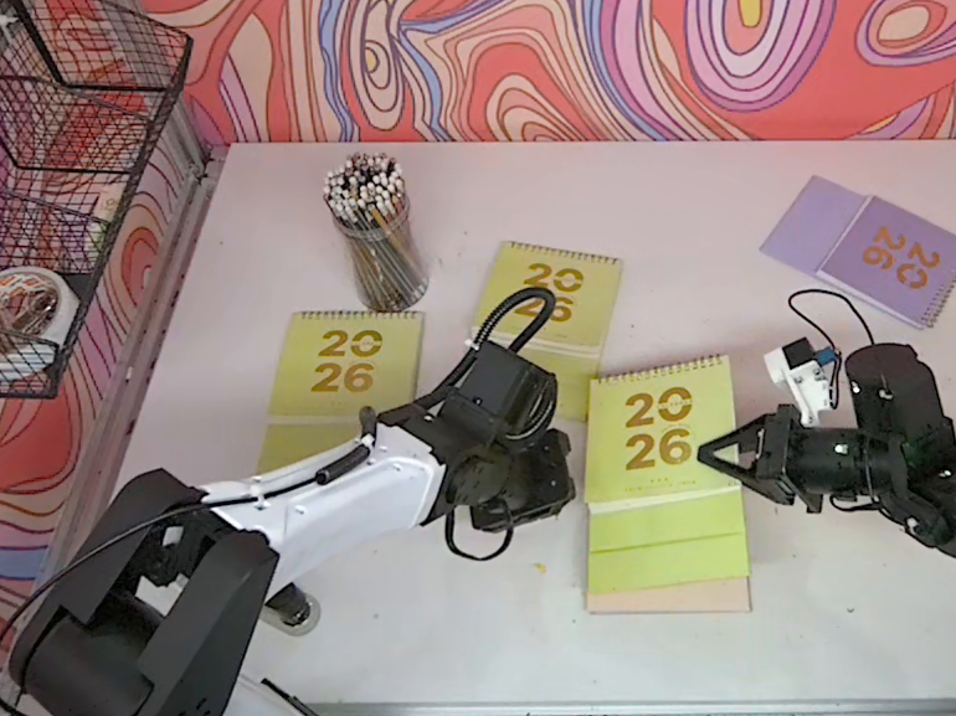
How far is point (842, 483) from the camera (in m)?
0.756
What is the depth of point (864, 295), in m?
1.068
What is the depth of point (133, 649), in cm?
45.2
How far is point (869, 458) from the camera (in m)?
0.744
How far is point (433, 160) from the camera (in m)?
1.250
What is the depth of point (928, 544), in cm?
67.2
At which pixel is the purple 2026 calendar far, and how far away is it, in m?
(870, 247), 1.102 m
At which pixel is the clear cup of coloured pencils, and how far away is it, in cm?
(368, 195), 92.7 cm
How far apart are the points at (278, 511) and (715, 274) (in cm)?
67.3
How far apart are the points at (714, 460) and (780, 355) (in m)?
0.116
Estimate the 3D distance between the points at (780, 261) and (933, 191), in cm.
24.8
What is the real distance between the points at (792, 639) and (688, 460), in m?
0.189
